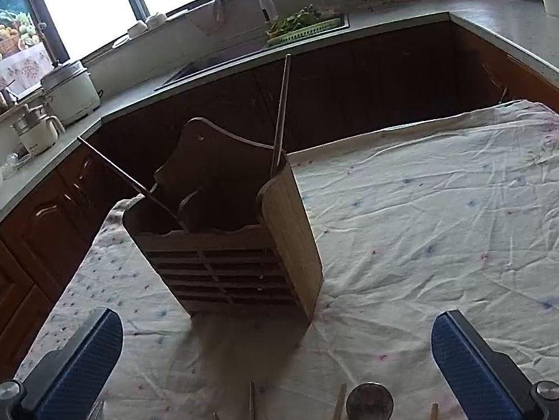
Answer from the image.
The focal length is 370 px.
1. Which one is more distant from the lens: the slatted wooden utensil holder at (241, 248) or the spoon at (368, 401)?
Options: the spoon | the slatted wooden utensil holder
the slatted wooden utensil holder
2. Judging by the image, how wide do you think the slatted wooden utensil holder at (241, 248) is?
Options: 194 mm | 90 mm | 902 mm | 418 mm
194 mm
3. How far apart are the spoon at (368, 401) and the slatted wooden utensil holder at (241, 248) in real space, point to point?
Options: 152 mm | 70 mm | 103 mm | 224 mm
152 mm
